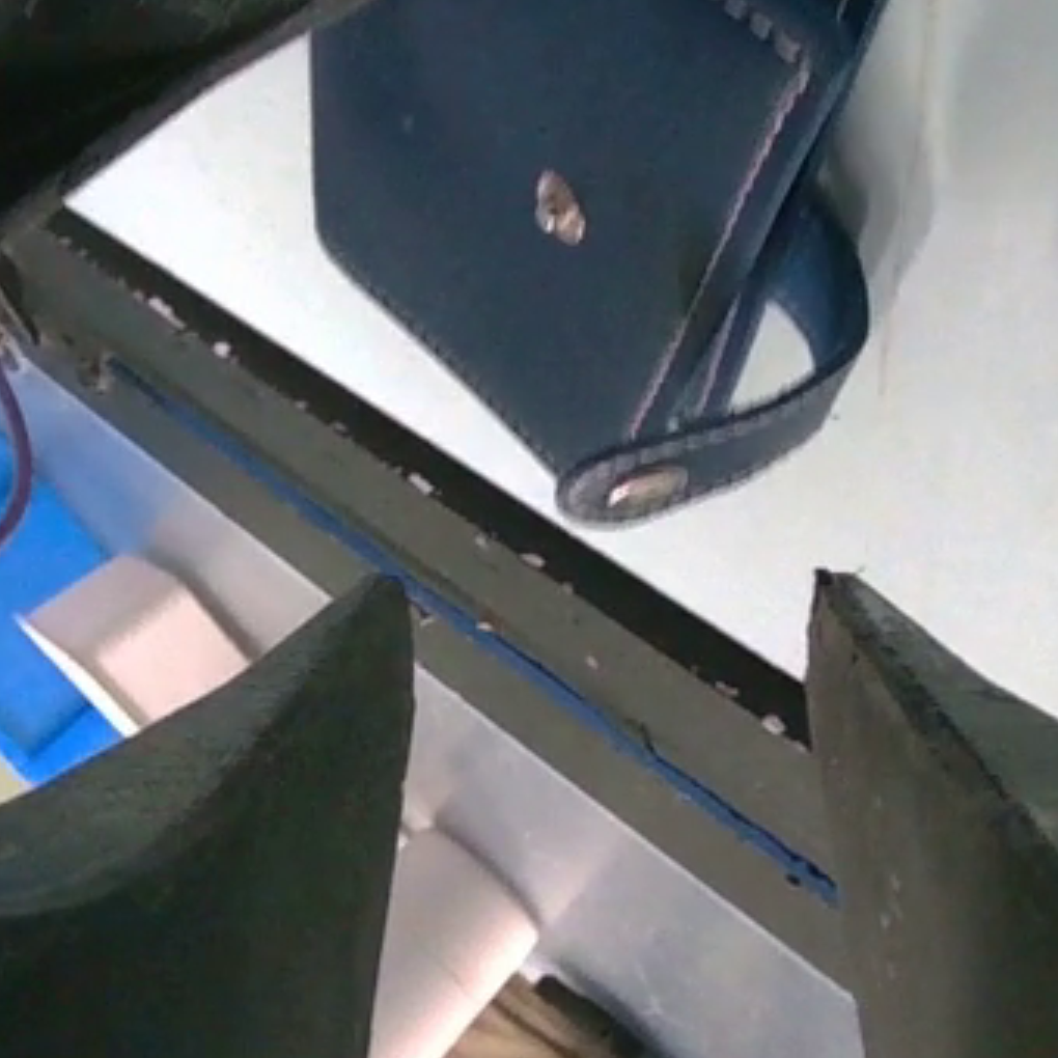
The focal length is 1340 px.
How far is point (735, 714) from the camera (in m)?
0.28
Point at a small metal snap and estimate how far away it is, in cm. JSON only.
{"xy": [561, 216], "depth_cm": 16.4}
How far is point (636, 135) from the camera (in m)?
0.14
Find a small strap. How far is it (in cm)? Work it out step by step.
Position in the image: (664, 471)
Opposite edges: (636, 521), (854, 253)
Apparent size = sqrt((854 - 636)**2 + (521 - 253)**2) = 345 px
Actual size ~ 4.2 cm
Distance from the camera = focal length * actual size / apparent size = 1340 * 4.2 / 345 = 16.3 cm
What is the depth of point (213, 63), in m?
0.16
